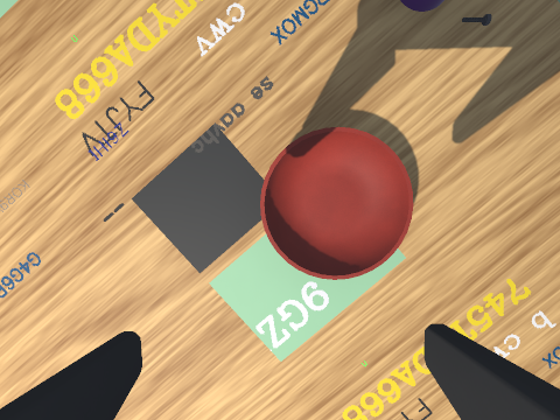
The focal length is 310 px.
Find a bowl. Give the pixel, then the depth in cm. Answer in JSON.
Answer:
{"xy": [336, 203], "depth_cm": 24.4}

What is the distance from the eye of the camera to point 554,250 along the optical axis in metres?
0.253

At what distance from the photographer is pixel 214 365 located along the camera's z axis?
0.854 feet

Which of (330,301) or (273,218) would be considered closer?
(273,218)

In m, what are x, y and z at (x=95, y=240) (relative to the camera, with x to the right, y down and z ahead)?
(-0.150, 0.025, 0.250)

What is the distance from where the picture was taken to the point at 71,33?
235 millimetres

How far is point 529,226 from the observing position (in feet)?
0.823

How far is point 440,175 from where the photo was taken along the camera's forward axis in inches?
9.71

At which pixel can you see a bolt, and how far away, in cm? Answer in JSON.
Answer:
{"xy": [483, 20], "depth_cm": 23.1}

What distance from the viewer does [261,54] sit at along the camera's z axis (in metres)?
0.237

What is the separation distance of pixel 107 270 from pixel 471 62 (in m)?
0.331

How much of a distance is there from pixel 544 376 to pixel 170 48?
0.406m

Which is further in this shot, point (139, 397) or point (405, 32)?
point (139, 397)

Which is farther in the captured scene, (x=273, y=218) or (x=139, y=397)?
(x=139, y=397)

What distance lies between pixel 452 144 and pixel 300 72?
13.1cm

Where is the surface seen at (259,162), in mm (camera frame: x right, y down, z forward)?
(-16, -37, 245)

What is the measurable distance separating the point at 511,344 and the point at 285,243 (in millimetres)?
211

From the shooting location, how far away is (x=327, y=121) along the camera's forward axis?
0.242 m

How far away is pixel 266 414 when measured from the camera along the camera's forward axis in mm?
265
